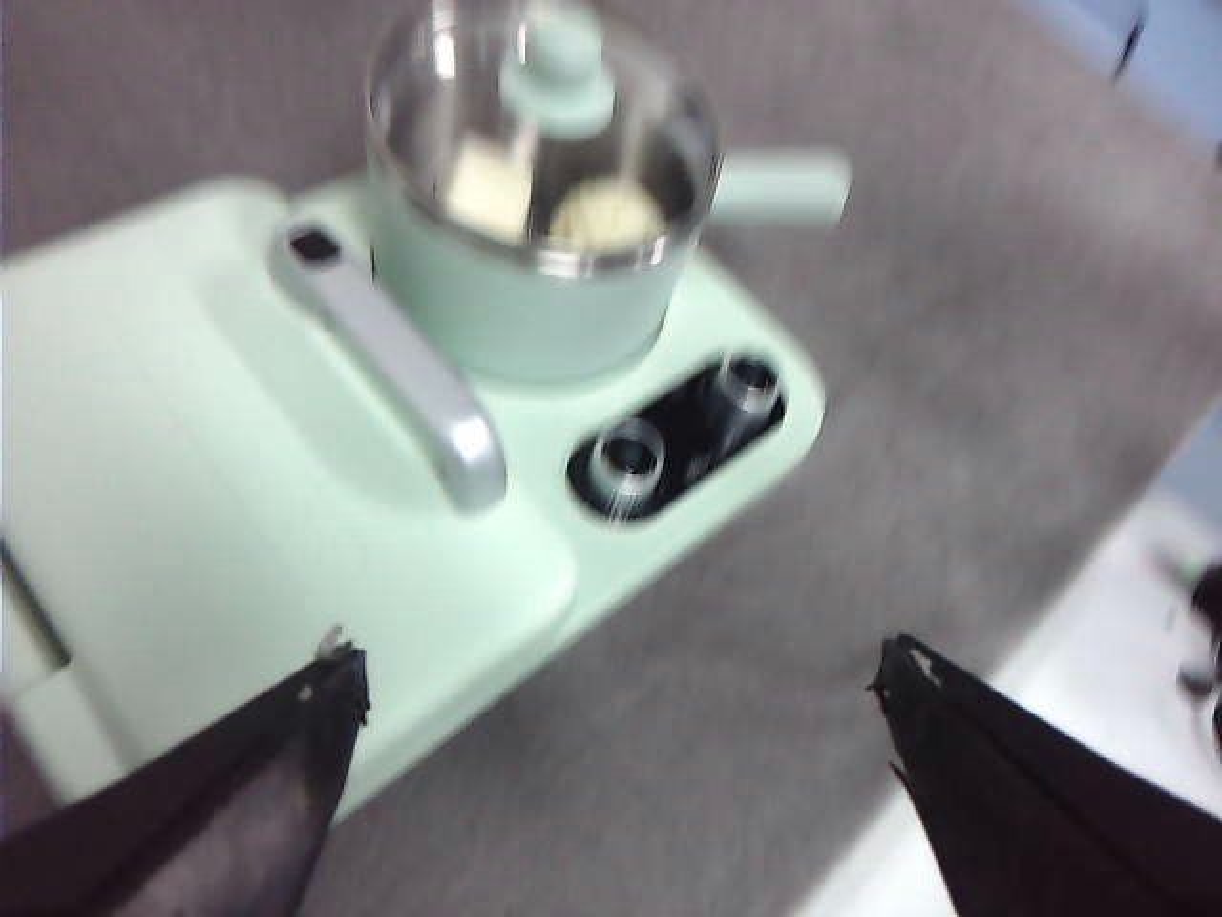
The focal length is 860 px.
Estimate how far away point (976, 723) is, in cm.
9.4
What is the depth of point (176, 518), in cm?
31.7
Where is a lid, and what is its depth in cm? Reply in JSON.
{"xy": [531, 125], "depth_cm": 36.0}
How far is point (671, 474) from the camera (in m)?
0.407
